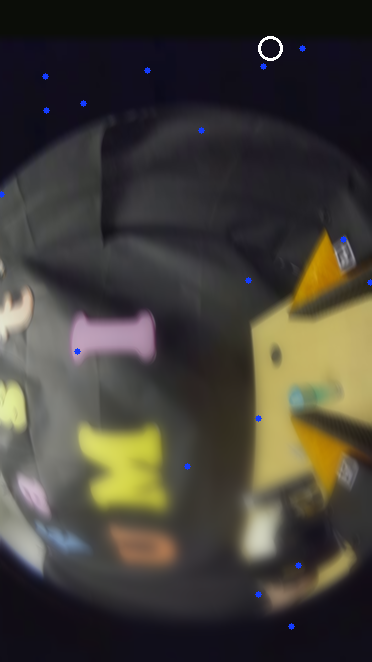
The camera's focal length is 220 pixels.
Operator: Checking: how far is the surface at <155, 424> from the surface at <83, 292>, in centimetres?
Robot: 57.6 centimetres
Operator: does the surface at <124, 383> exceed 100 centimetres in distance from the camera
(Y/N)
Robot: N
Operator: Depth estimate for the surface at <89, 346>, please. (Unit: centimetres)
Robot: 71.8 centimetres
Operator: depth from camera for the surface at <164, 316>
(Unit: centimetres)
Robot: 78.8 centimetres
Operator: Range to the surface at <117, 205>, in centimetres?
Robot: 75.5 centimetres
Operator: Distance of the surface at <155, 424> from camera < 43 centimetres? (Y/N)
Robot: N
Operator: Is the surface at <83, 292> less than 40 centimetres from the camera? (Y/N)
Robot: N
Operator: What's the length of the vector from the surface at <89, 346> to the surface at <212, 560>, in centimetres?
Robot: 107.7 centimetres
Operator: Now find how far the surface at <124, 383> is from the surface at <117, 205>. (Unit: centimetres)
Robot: 67.9 centimetres
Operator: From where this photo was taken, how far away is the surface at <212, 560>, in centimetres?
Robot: 57.8 centimetres
